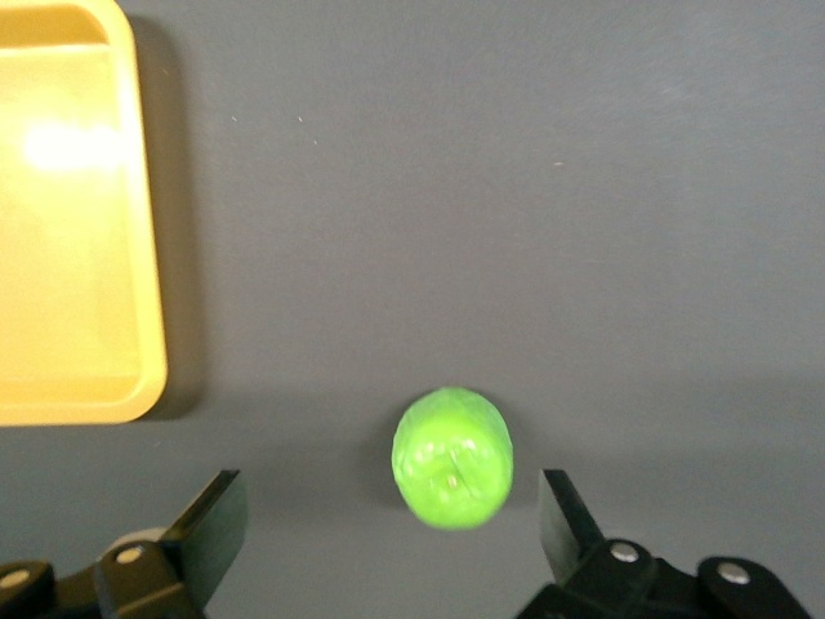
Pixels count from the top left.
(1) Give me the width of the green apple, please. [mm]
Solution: About 67 mm across.
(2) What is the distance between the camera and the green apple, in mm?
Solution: It's 267 mm away.
